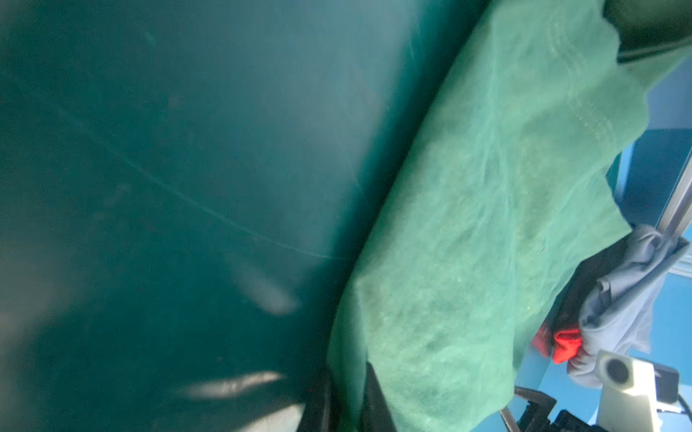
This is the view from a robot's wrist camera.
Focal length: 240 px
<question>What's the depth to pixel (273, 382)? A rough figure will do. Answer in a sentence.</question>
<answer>The estimated depth of pixel (273, 382) from the camera is 8 cm.</answer>
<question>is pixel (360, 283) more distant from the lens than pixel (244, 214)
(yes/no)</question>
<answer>Yes</answer>
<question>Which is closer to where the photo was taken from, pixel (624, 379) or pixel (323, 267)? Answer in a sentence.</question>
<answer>Checking pixel (624, 379) against pixel (323, 267), the one with less depth is pixel (323, 267).</answer>
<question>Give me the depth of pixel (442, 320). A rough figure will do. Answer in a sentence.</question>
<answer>The photo places pixel (442, 320) at a depth of 11 cm.</answer>
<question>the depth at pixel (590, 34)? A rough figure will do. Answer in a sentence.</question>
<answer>The z-distance from the camera to pixel (590, 34) is 10 cm.</answer>
